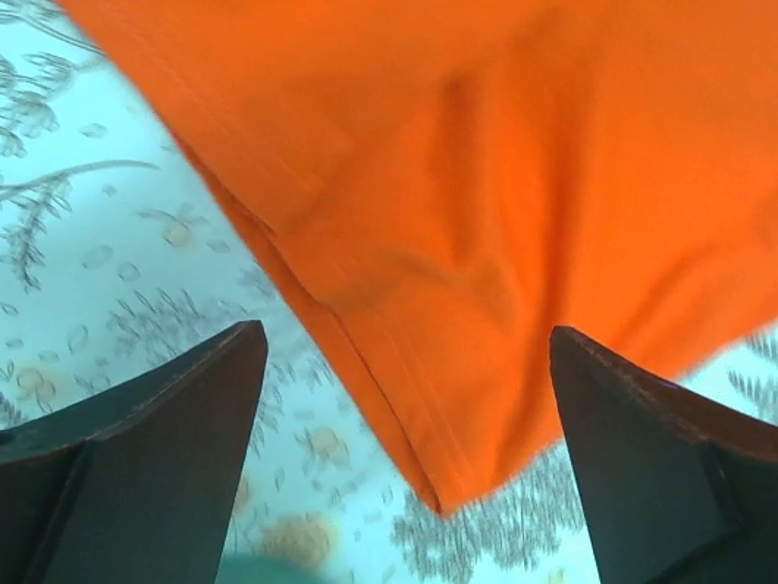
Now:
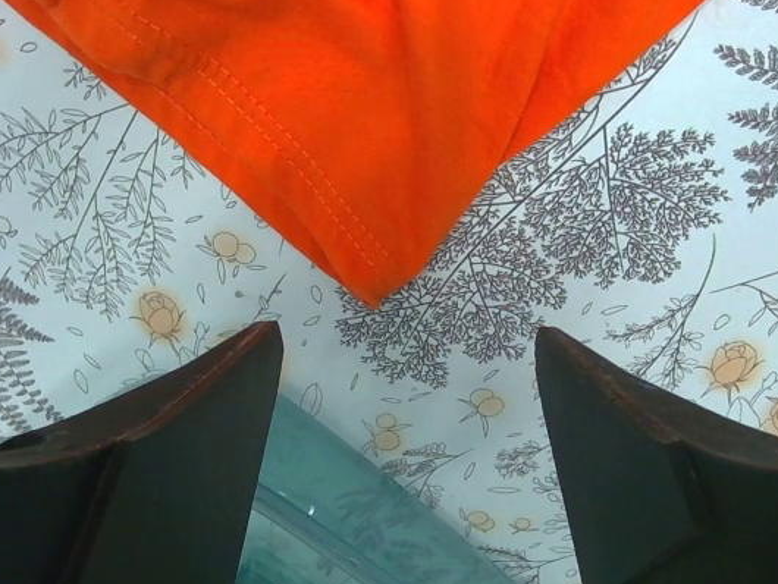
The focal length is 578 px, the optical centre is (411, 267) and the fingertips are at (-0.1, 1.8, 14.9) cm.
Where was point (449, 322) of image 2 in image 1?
[490, 533]
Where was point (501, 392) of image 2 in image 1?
out of view
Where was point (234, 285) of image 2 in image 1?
[314, 477]
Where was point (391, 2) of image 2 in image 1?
[543, 303]
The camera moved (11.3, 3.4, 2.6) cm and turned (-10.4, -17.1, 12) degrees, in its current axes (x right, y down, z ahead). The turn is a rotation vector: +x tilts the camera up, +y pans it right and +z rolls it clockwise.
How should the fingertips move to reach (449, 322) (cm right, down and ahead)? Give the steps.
In image 1: (490, 533)
Lens distortion: small
Corrected for the turn = (490, 533) rotated by (10.4, 17.1, -12) degrees = (714, 394)
Parallax in x = 714 − 449 = 265 px
Pixels from centre = 714 − 411 = 303 px
Depth = (focal length × move right − pixels from centre × move ahead) / parallax = (578 × 11.3 − 303 × 2.6) / 265 = (6531.4 − 787.8) / 265 = 5743.6 / 265 = 21.7 cm
Right of the camera = (x − centre x) × depth / focal length = (449 − 411) × 21.7 / 578 = 1.4 cm
Down from the camera = (y − centre y) × depth / focal length = (322 − 267) × 21.7 / 578 = 2.1 cm
From the fingertips = (right, down, depth) − fingertips = (1.4, 2.1, 21.7) − (-0.1, 1.8, 14.9) = (1.5, 0.3, 6.8) cm
Would closing now pinch that exact spot? no
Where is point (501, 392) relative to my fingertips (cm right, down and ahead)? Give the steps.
In image 1: out of view, so can't triangulate
Depth ≈ 22.9 cm
Right of the camera = (x − centre x) × depth / focal length = (501 − 411) × 22.9 / 578 = 3.6 cm
Down from the camera = (y − centre y) × depth / focal length = (392 − 267) × 22.9 / 578 = 5.0 cm
From the fingertips = (right, down, depth) − fingertips = (3.6, 5.0, 22.9) − (-0.1, 1.8, 14.9) = (3.7, 3.2, 8.0) cm
Would closing now pinch that exact spot? no
